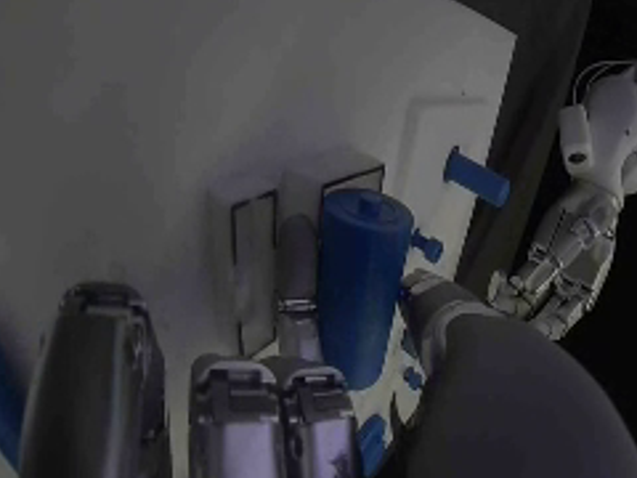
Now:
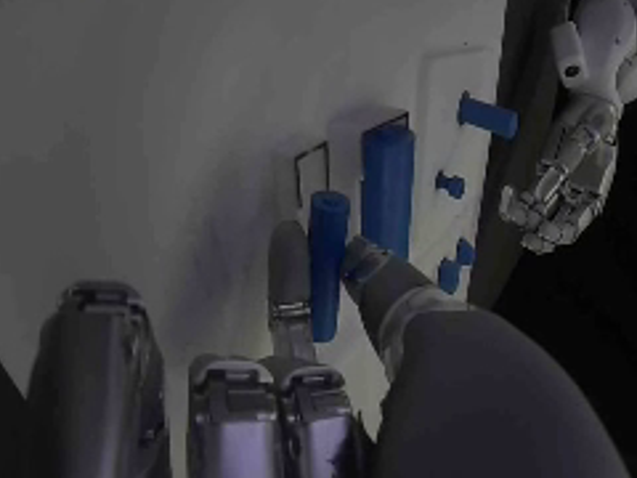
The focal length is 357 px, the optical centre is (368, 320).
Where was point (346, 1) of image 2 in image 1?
[328, 18]
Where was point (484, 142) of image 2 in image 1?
[468, 206]
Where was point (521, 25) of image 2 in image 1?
[522, 84]
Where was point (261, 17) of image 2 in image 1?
[210, 18]
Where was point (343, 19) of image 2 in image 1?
[321, 40]
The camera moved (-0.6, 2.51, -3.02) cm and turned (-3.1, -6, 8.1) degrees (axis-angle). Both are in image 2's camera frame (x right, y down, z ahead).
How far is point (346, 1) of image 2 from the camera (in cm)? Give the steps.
Match in image 1: (328, 18)
Lens distortion: too large to triangulate
Depth by eye ≈ 14.5 cm
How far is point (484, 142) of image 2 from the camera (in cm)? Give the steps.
Match in image 1: (468, 206)
Lens distortion: too large to triangulate
Depth by eye ≈ 35.1 cm
